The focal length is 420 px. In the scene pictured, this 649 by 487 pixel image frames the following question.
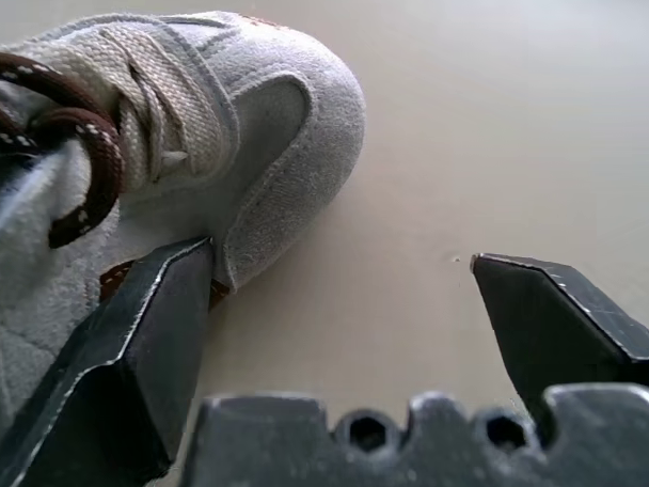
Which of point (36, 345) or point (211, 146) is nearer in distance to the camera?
point (36, 345)

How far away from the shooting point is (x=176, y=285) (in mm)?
78

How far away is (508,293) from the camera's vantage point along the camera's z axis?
87 millimetres

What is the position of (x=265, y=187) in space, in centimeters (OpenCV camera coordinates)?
(-1.5, -1.5, 10.9)

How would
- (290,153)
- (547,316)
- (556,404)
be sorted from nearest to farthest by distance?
(556,404) → (547,316) → (290,153)

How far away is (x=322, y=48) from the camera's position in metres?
0.118

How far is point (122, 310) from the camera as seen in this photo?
66 millimetres

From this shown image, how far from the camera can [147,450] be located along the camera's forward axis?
6.3 centimetres

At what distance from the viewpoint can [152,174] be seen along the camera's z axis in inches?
3.54

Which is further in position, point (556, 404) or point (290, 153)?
point (290, 153)

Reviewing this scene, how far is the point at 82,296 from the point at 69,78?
0.037 m

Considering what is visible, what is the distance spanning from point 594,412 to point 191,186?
9.1 cm

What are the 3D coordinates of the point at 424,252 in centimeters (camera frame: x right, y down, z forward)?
(3.2, 0.3, 13.7)

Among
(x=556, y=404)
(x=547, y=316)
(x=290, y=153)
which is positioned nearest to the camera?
(x=556, y=404)

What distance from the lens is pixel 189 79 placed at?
0.091 metres

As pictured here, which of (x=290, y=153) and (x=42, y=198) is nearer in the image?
(x=42, y=198)

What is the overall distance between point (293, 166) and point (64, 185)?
0.178 feet

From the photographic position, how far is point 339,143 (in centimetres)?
11.4

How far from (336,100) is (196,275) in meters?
0.058

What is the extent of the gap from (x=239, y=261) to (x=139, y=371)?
2.18 inches

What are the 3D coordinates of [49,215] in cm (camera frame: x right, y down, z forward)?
(-4.2, -0.4, 6.4)

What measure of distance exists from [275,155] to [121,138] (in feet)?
0.132

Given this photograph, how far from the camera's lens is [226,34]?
0.336 feet
